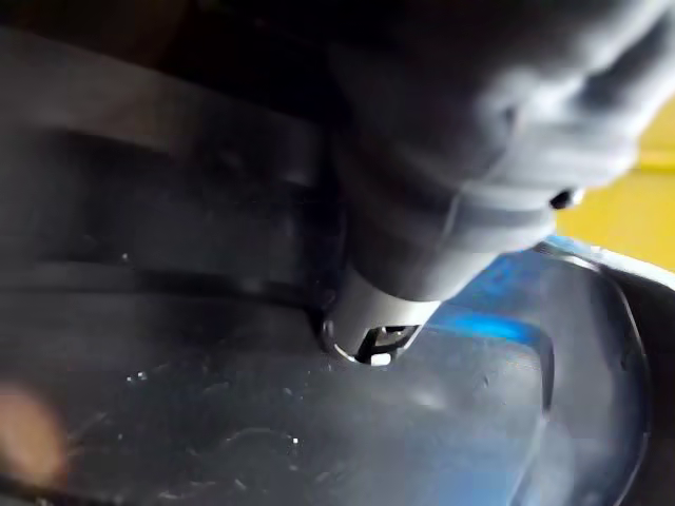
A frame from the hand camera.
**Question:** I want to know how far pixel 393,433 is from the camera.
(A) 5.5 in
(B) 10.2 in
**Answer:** A

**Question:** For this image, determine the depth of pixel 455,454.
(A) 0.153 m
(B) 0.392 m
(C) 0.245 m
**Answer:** A

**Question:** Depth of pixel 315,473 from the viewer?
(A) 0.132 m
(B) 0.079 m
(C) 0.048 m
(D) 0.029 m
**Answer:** A

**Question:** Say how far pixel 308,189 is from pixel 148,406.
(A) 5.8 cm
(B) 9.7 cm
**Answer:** B

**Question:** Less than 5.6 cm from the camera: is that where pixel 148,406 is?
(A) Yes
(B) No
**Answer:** B

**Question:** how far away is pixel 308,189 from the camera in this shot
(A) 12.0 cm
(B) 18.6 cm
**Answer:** A

